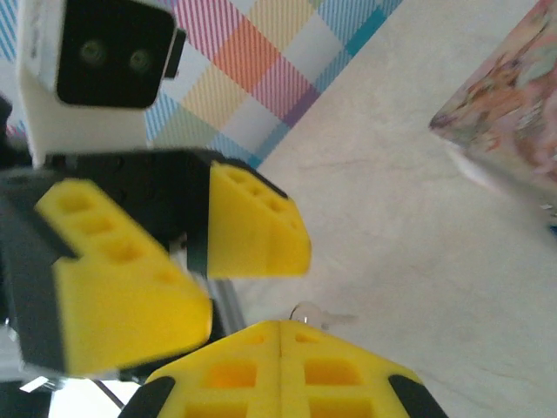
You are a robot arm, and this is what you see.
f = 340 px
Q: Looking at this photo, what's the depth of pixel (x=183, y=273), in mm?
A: 94 mm
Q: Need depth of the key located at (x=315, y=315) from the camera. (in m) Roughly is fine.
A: 0.41 m
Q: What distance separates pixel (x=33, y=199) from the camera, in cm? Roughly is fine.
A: 10 cm
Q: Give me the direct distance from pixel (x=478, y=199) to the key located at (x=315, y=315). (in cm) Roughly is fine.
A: 22 cm
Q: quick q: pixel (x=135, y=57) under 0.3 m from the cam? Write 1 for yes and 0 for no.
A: 1
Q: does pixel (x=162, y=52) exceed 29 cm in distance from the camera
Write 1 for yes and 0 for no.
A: 0
